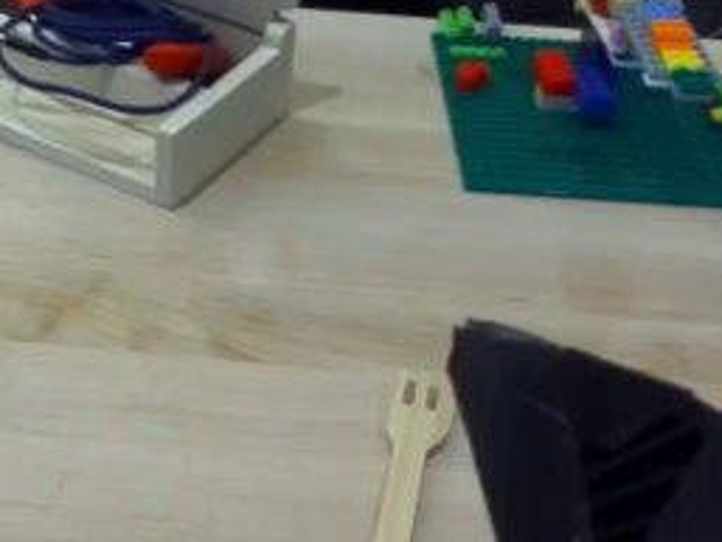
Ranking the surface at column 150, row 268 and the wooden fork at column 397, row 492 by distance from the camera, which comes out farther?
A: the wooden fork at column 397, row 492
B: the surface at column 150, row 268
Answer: B
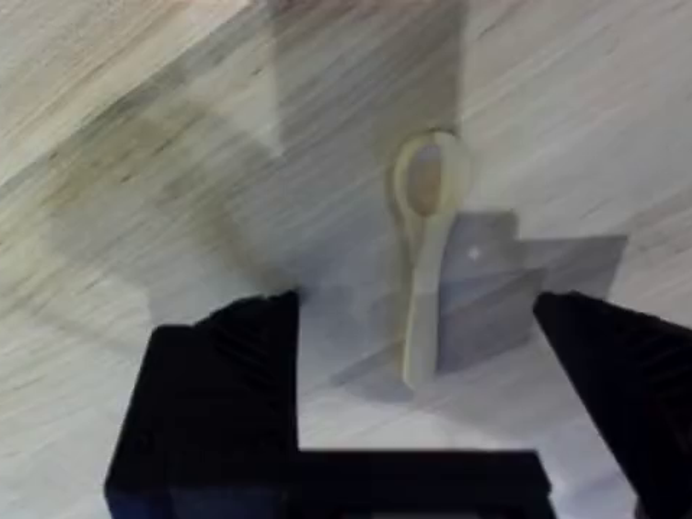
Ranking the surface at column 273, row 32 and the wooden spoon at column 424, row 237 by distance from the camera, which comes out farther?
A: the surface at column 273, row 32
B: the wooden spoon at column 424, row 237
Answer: B
